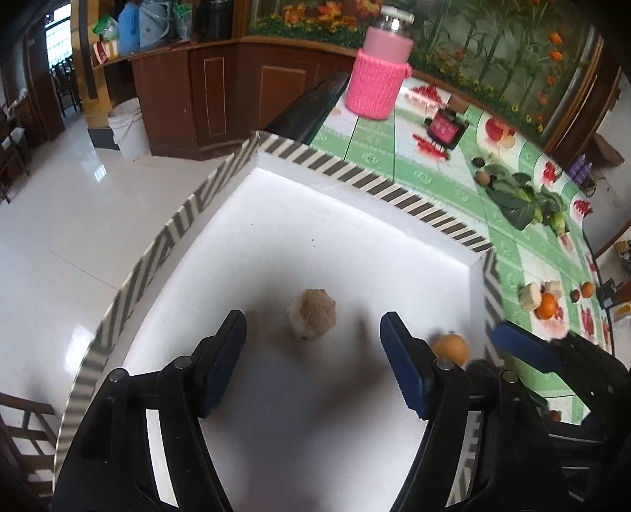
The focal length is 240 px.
- width check, the beige chunk located at x=312, y=310 vs 4 cm: is it wider
Answer yes or no.
= no
- Report the depth value at the brown round fruit located at x=452, y=347. Use cm. A rough figure will do. Number only.
= 13
- Which object lies further away from the lens, the pink knitted jar or the beige chunk located at x=312, y=310?
= pink knitted jar
